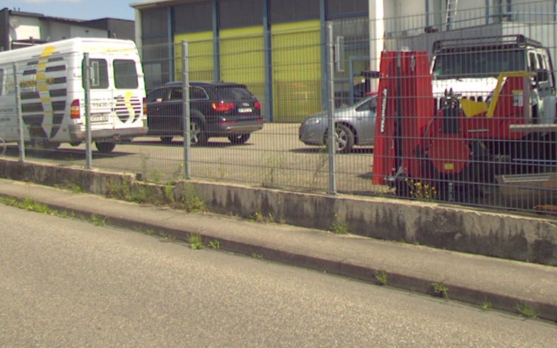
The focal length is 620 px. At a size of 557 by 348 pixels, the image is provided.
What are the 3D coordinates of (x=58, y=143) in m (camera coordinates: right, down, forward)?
(-4.72, -0.65, 13.32)

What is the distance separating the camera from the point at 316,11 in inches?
1072

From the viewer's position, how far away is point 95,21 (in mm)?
46763

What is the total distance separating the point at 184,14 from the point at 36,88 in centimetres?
1906

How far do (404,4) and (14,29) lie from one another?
3513 centimetres

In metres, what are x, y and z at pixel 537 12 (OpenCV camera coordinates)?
(8.72, -5.27, 20.58)

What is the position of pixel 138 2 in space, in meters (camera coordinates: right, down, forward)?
(-7.47, -8.85, 32.36)

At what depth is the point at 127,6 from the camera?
32.4 m

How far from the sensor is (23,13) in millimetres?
49281

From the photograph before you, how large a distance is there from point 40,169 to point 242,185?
5.13 m

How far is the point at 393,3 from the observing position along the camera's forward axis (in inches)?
1057

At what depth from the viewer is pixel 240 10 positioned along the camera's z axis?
2959cm

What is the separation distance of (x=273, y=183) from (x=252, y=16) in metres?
21.9

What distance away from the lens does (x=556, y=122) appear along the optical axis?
5489 millimetres

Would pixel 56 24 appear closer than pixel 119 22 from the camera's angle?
No

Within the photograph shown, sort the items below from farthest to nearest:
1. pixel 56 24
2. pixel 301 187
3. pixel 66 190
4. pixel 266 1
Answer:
pixel 56 24 > pixel 266 1 > pixel 66 190 > pixel 301 187

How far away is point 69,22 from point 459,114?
4741 centimetres

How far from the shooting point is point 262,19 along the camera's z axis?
28620mm

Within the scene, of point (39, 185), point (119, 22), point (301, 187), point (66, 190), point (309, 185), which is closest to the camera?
point (309, 185)

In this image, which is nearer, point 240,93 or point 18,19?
point 240,93

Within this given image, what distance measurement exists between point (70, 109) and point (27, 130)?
1.22 metres

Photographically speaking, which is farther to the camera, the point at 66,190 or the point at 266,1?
the point at 266,1

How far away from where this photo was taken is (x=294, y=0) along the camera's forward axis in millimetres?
29632
